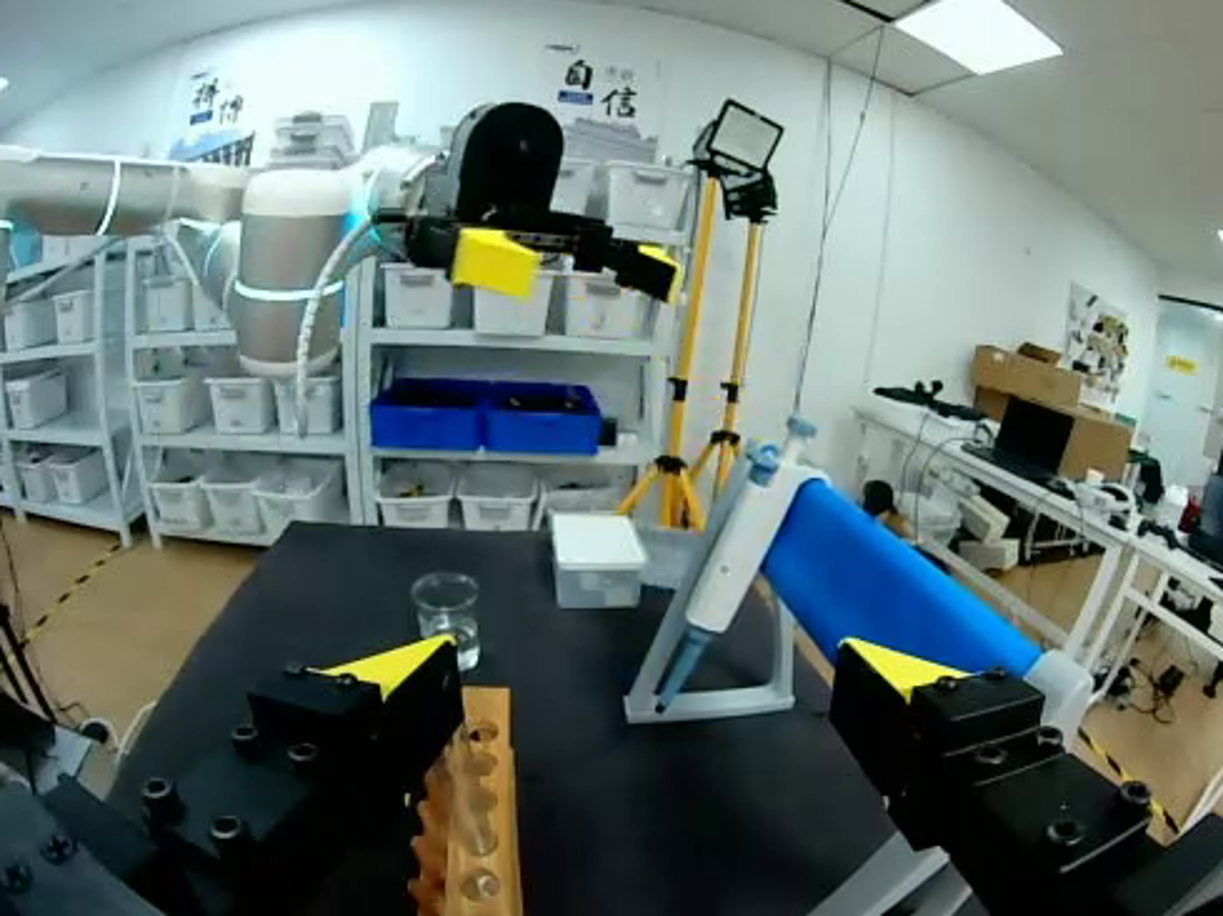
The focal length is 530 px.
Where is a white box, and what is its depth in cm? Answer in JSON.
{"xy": [598, 551], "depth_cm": 62.1}
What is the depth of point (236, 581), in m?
1.587
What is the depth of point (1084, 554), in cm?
271.7
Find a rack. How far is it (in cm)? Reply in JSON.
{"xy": [208, 339], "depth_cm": 145.5}
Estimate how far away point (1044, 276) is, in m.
2.876
